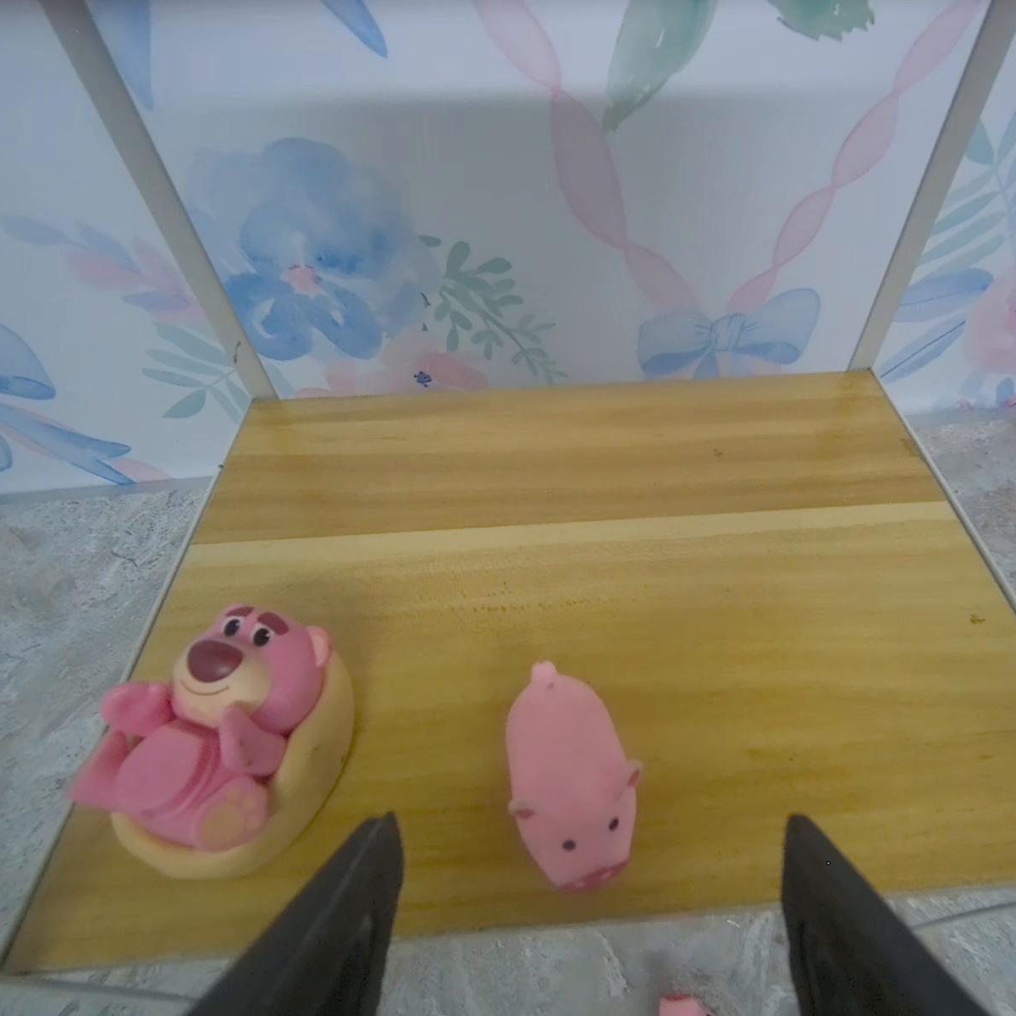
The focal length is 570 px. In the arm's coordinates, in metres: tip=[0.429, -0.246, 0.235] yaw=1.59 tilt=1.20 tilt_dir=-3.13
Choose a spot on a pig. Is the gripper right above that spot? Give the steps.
Pig: at (575, 781)
Going straight down, the gripper lands at: (588, 912)
Error right in the image ~ -0.003 m
Error up in the image ~ 0.020 m
Image right, in the arm's axes = (cos(yaw), sin(yaw)) = (cos(1.59), sin(1.59)) = (-0.019, 1.000)
Image up, in the arm's axes = (-sin(yaw), cos(yaw)) = (-1.000, -0.019)
Move = error right * image right + error up * image up = -0.003 * (-0.019, 1.000) + 0.020 * (-1.000, -0.019) = (-0.020, -0.003) m
New position = tip + move = (0.429, -0.246) + (-0.020, -0.003) = (0.409, -0.249) m
Distance to move = sqrt((-0.020)**2 + (-0.003)**2) = 0.02022 m
Lined up (within 0.02 m)? 0.02022 >= 0.02, so no
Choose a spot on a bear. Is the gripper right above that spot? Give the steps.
Bear: at (217, 740)
Going straight down, the gripper lands at: (588, 912)
Error right in the image ~ -0.088 m
Error up in the image ~ 0.028 m
Image right, in the arm's axes = (cos(yaw), sin(yaw)) = (cos(1.59), sin(1.59)) = (-0.019, 1.000)
Image up, in the arm's axes = (-sin(yaw), cos(yaw)) = (-1.000, -0.019)
Move = error right * image right + error up * image up = -0.088 * (-0.019, 1.000) + 0.028 * (-1.000, -0.019) = (-0.026, -0.089) m
New position = tip + move = (0.429, -0.246) + (-0.026, -0.089) = (0.403, -0.335) m
Distance to move = sqrt((-0.026)**2 + (-0.089)**2) = 0.093 m
Lined up (within 0.02 m)? 0.093 >= 0.02, so no
